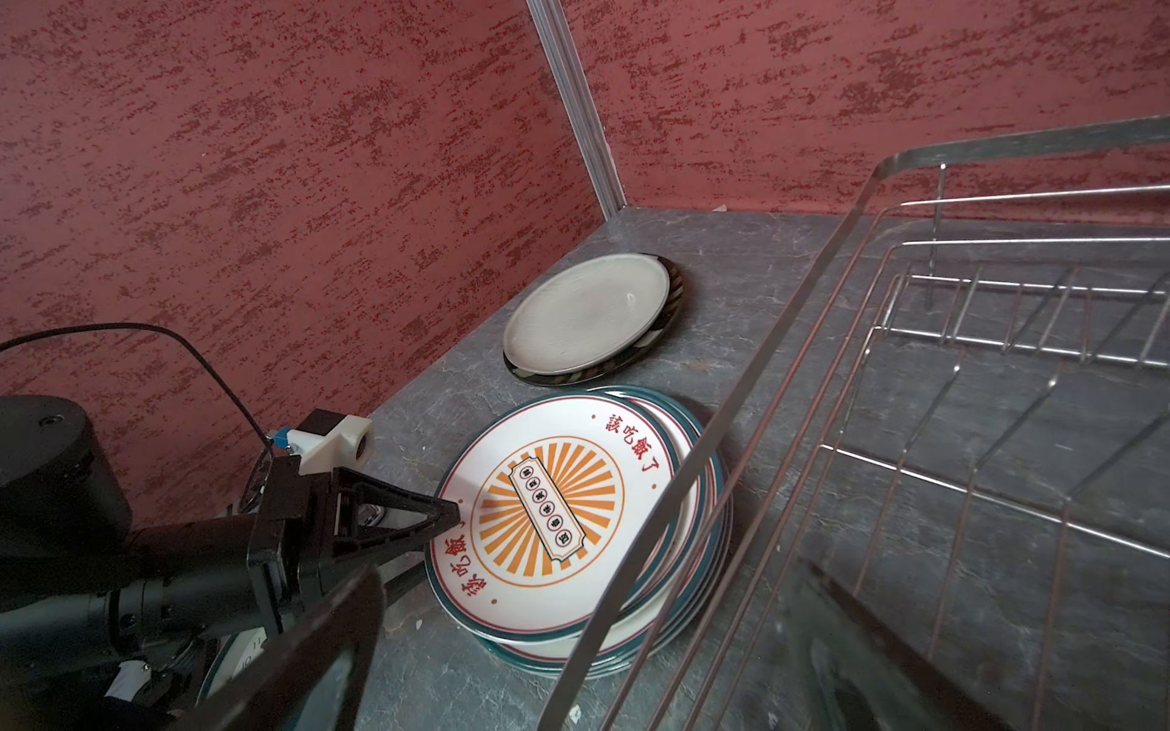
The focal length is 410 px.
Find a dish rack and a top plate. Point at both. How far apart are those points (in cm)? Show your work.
Dish rack: at (969, 485), depth ≈ 23.0 cm
Top plate: at (591, 310), depth ≈ 49.5 cm
Difference across the image ≈ 23.5 cm
Depth difference = 49.5 - 23.0 = 26.5 cm
Distance = √(difference across the image² + depth difference²) = √(23.5² + 26.5²) = 35.4 cm
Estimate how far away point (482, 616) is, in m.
0.247
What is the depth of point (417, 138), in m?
0.572
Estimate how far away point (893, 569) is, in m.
0.218
